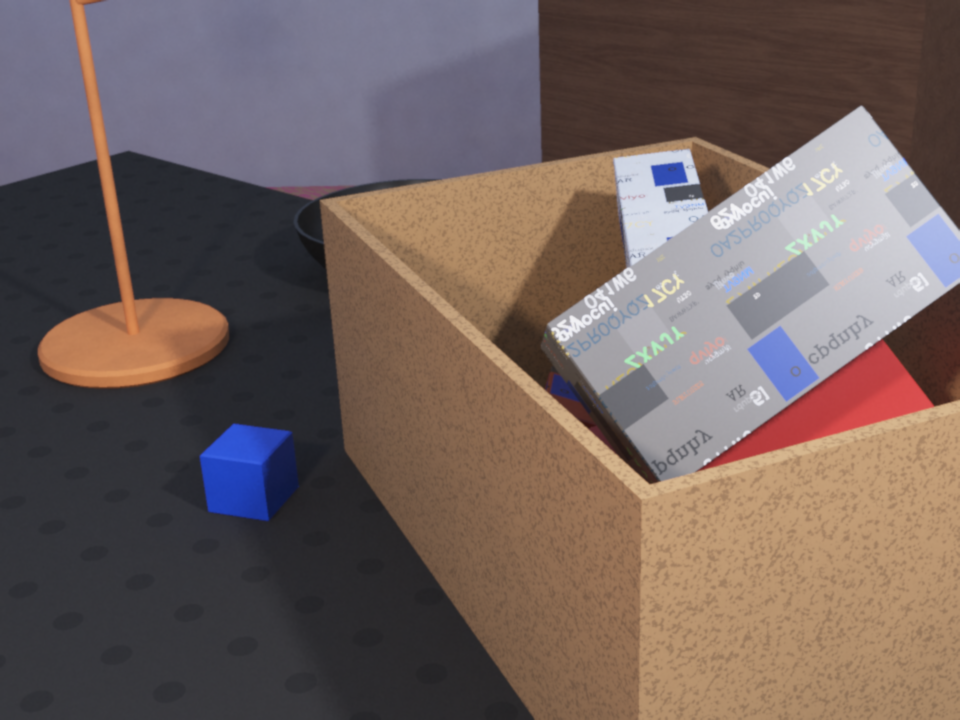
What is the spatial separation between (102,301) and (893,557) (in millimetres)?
766

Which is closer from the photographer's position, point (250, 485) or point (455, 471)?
point (455, 471)

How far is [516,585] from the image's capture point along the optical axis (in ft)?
1.883

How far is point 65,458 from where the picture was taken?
0.833m

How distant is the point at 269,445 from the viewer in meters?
0.754

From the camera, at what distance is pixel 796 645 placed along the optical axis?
49.8cm

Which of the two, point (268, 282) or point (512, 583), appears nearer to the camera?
point (512, 583)

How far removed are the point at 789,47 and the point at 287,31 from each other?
82.16 inches

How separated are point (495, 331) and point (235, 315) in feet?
0.977

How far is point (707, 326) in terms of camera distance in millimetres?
548

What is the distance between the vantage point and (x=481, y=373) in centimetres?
55.9

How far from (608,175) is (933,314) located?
0.797 ft

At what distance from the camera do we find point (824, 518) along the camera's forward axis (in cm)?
47.7

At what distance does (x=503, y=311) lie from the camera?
82.7cm

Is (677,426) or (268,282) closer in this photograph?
(677,426)

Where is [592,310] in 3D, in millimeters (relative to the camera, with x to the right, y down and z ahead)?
(49, -21, 549)

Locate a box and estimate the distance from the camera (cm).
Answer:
(756,301), 55.0 cm

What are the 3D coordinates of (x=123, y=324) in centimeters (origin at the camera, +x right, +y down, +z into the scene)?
(-28.0, -2.8, 99.7)
